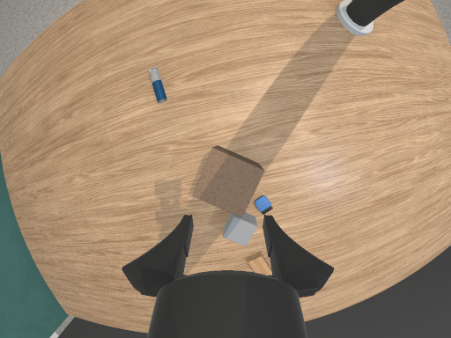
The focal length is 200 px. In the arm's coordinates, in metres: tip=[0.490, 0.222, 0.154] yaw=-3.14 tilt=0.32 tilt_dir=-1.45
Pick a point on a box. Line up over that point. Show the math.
Box: at (228, 180)
Spot straight below the gripper: (232, 178)
Error right in the picture ≈ -0.005 m
Error up in the picture ≈ -0.003 m
Picture right, in the arm's axes = (cos(yaw), sin(yaw)) = (cos(-3.14), sin(-3.14)) = (-1.000, -0.002)
Picture up, in the arm's axes = (-sin(yaw), cos(yaw)) = (0.002, -1.000)
Move = error right · picture right + error up · picture up = -0.005 · (-1.000, -0.002) + (-0.003) · (0.002, -1.000) = (0.005, 0.003) m
Target = tip + move = (0.490, 0.222) + (0.005, 0.003) = (0.495, 0.225) m
Distance to move = √(0.005² + 0.003²) = 0.006 m
Lined up to begin with (within 0.02 m)? 0.006 < 0.02, so yes
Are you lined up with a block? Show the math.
Block: at (240, 228)
Spot straight below the gripper: (232, 178)
Error right in the picture ≈ 0.013 m
Error up in the picture ≈ -0.091 m
Picture right, in the arm's axes = (cos(yaw), sin(yaw)) = (cos(-3.14), sin(-3.14)) = (-1.000, -0.002)
Picture up, in the arm's axes = (-sin(yaw), cos(yaw)) = (0.002, -1.000)
Move = error right · picture right + error up · picture up = 0.013 · (-1.000, -0.002) + (-0.091) · (0.002, -1.000) = (-0.013, 0.091) m
Target = tip + move = (0.490, 0.222) + (-0.013, 0.091) = (0.477, 0.313) m
Distance to move = √((-0.013)² + 0.091²) = 0.092 m
Lined up (within 0.02 m)? 0.092 ≥ 0.02, so no
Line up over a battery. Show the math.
Battery: at (158, 84)
Spot straight below the gripper: (232, 178)
Error right in the picture ≈ -0.131 m
Error up in the picture ≈ 0.152 m
Picture right, in the arm's axes = (cos(yaw), sin(yaw)) = (cos(-3.14), sin(-3.14)) = (-1.000, -0.002)
Picture up, in the arm's axes = (-sin(yaw), cos(yaw)) = (0.002, -1.000)
Move = error right · picture right + error up · picture up = -0.131 · (-1.000, -0.002) + 0.152 · (0.002, -1.000) = (0.131, -0.152) m
Target = tip + move = (0.490, 0.222) + (0.131, -0.152) = (0.621, 0.070) m
Distance to move = √(0.131² + (-0.152)²) = 0.201 m
Lined up to begin with (within 0.02 m)? 0.201 ≥ 0.02, so no
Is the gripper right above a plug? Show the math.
Plug: at (263, 204)
Spot straight below the gripper: (232, 178)
Error right in the picture ≈ 0.055 m
Error up in the picture ≈ -0.060 m
Picture right, in the arm's axes = (cos(yaw), sin(yaw)) = (cos(-3.14), sin(-3.14)) = (-1.000, -0.002)
Picture up, in the arm's axes = (-sin(yaw), cos(yaw)) = (0.002, -1.000)
Move = error right · picture right + error up · picture up = 0.055 · (-1.000, -0.002) + (-0.060) · (0.002, -1.000) = (-0.055, 0.060) m
Target = tip + move = (0.490, 0.222) + (-0.055, 0.060) = (0.435, 0.282) m
Distance to move = √((-0.055)² + 0.060²) = 0.081 m
Lined up (within 0.02 m)? 0.081 ≥ 0.02, so no
